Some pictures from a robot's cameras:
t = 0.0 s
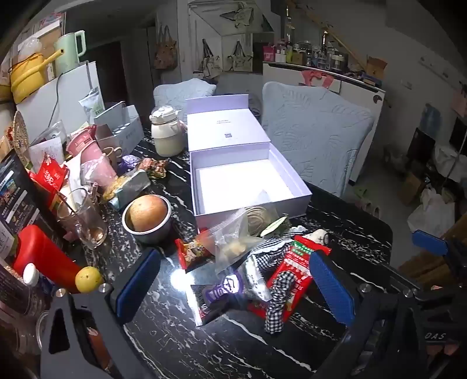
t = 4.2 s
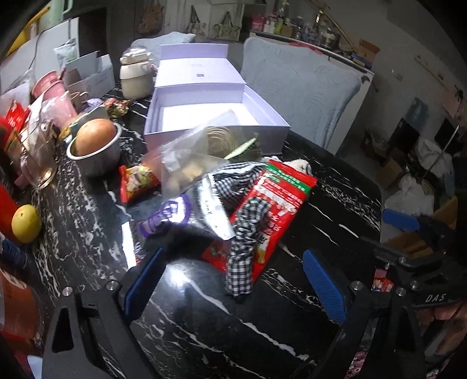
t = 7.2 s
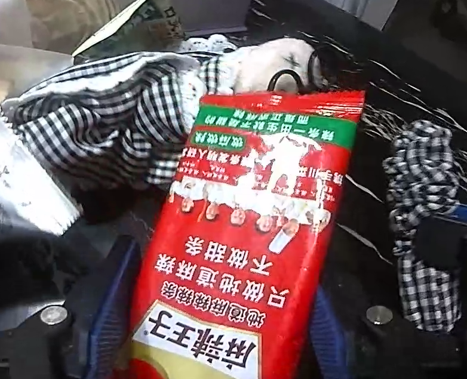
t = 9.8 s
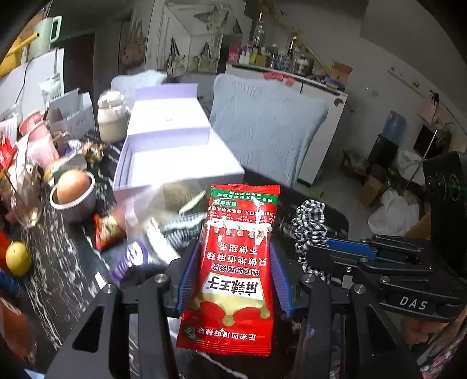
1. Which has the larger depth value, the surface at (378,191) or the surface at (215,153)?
surface at (378,191)
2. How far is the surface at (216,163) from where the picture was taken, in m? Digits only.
0.419
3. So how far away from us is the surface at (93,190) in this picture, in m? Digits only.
0.239
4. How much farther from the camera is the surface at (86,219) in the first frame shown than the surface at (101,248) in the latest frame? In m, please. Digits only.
0.070
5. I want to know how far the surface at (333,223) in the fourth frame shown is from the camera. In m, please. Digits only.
0.326
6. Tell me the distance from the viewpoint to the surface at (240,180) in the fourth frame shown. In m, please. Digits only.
0.314
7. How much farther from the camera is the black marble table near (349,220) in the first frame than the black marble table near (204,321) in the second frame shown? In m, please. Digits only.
0.201
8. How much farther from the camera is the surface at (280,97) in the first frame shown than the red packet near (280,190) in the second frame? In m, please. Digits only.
0.427
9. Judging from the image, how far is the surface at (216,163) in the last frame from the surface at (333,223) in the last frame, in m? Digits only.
0.296
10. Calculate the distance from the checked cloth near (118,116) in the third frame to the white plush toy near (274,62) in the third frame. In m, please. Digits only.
0.064
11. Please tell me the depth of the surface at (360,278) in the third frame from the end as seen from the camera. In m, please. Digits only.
0.176
